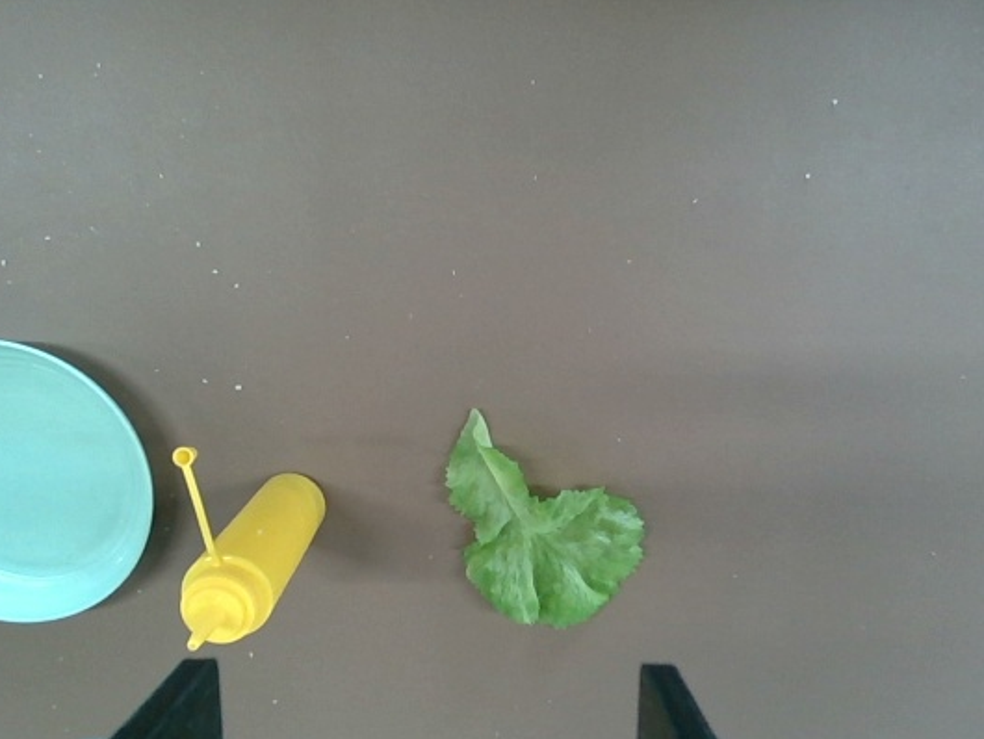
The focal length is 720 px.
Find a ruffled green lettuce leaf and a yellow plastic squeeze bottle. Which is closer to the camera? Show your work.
Ruffled green lettuce leaf: pixel (539, 537), depth ≈ 50.1 cm
Yellow plastic squeeze bottle: pixel (253, 559), depth ≈ 37.4 cm
Comparison: 37.4 < 50.1
Closer to the camera: yellow plastic squeeze bottle
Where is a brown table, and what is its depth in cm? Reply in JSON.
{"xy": [628, 194], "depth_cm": 45.6}
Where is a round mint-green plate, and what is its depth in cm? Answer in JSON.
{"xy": [0, 481], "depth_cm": 49.5}
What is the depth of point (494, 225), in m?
0.460
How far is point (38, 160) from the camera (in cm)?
45.0
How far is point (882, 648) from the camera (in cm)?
53.3
